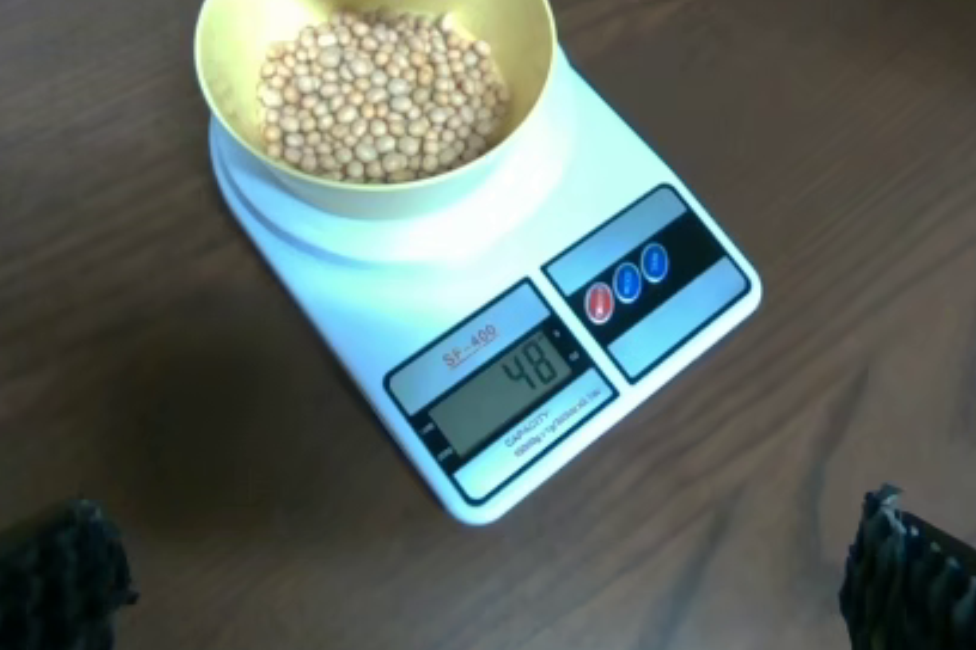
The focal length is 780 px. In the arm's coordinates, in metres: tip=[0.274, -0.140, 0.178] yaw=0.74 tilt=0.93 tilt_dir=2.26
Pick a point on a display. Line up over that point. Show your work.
Display: at (515, 383)
Going straight down, the gripper lands at: (448, 629)
Error right in the image ~ 0.020 m
Error up in the image ~ 0.080 m
Image right, in the arm's axes = (cos(yaw), sin(yaw)) = (cos(0.74), sin(0.74)) = (0.738, 0.674)
Image up, in the arm's axes = (-sin(yaw), cos(yaw)) = (-0.674, 0.738)
Move = error right * image right + error up * image up = 0.020 * (0.738, 0.674) + 0.080 * (-0.674, 0.738) = (-0.039, 0.073) m
Target = tip + move = (0.274, -0.140) + (-0.039, 0.073) = (0.235, -0.067) m
Distance to move = sqrt((-0.039)**2 + 0.073**2) = 0.083 m
Lined up to begin with (within 0.02 m)? 0.083 >= 0.02, so no
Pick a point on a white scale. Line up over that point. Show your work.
White scale: at (510, 311)
Going straight down, the gripper lands at: (448, 629)
Error right in the image ~ 0.019 m
Error up in the image ~ 0.106 m
Image right, in the arm's axes = (cos(yaw), sin(yaw)) = (cos(0.74), sin(0.74)) = (0.738, 0.674)
Image up, in the arm's axes = (-sin(yaw), cos(yaw)) = (-0.674, 0.738)
Move = error right * image right + error up * image up = 0.019 * (0.738, 0.674) + 0.106 * (-0.674, 0.738) = (-0.057, 0.091) m
Target = tip + move = (0.274, -0.140) + (-0.057, 0.091) = (0.217, -0.049) m
Distance to move = sqrt((-0.057)**2 + 0.091**2) = 0.107 m
Lined up to begin with (within 0.02 m)? 0.107 >= 0.02, so no
